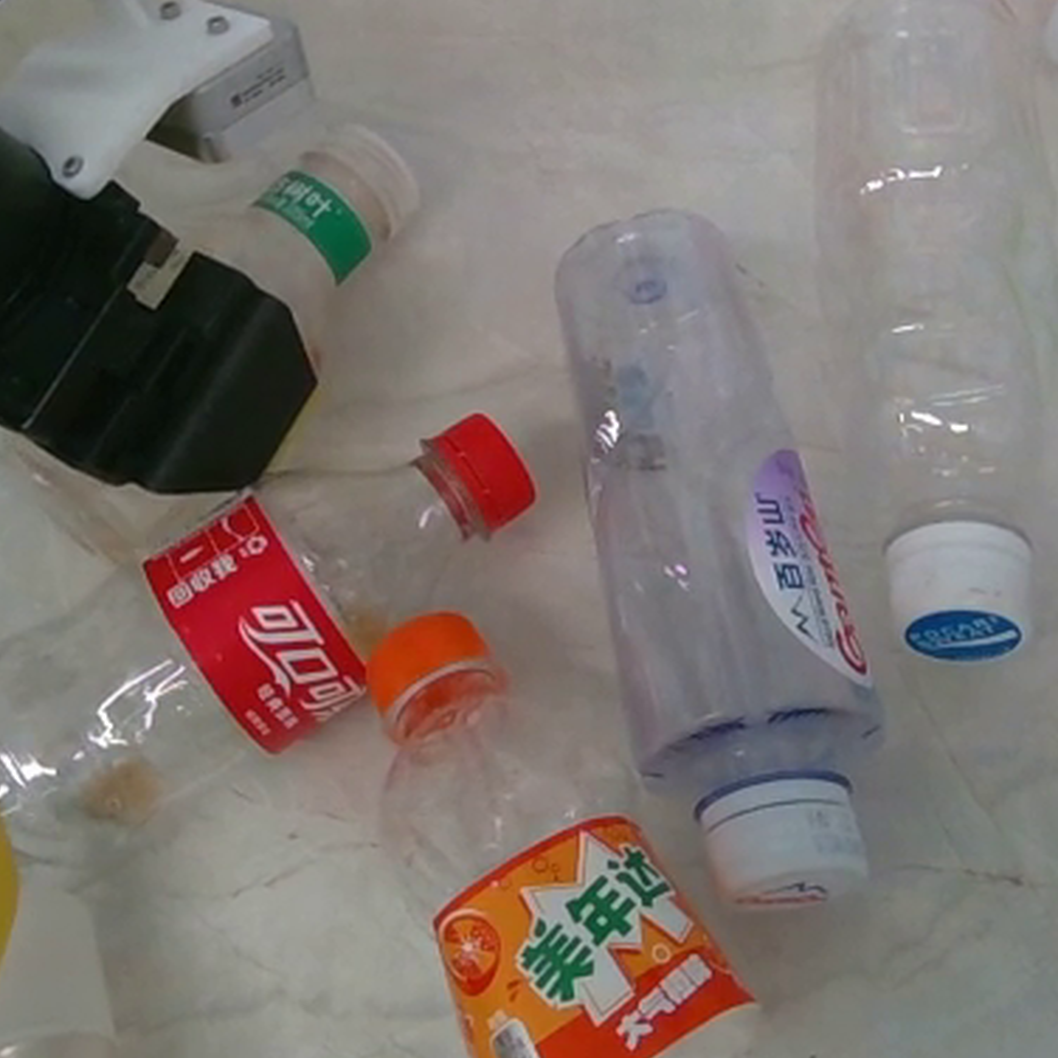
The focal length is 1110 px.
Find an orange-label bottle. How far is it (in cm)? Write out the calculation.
Position in the image: (586, 969)
Endpoints: (465, 1030), (682, 900)
Size in the image = √((682 − 465)² + (1030 − 900)²) = 253 px
True size ≈ 4.5 cm
Depth = focal length × true size ÷ size in the image = 1110 × 4.5 ÷ 253 = 19.7 cm
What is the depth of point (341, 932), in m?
0.264
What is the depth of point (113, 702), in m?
0.256
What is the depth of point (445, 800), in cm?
22.5
